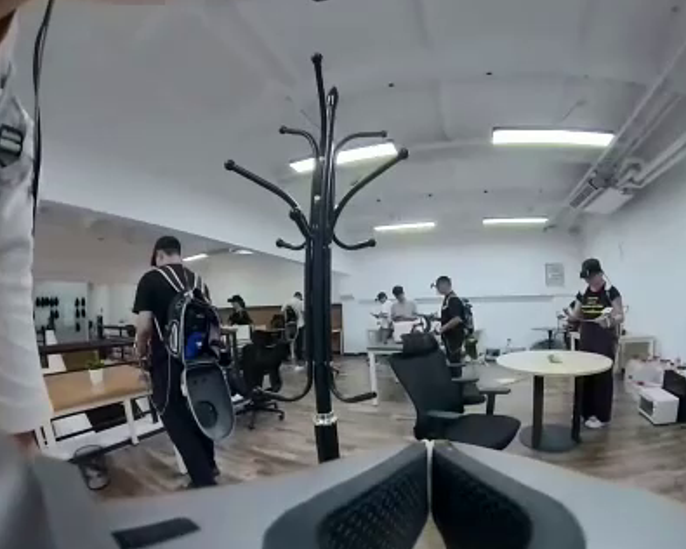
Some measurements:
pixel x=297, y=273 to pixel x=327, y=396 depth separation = 5.67 m
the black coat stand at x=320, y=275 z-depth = 0.57 m
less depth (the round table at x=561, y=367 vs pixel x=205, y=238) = The round table at x=561, y=367
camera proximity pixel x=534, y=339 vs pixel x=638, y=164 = Pixel x=638, y=164
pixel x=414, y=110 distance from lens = 3.05 m
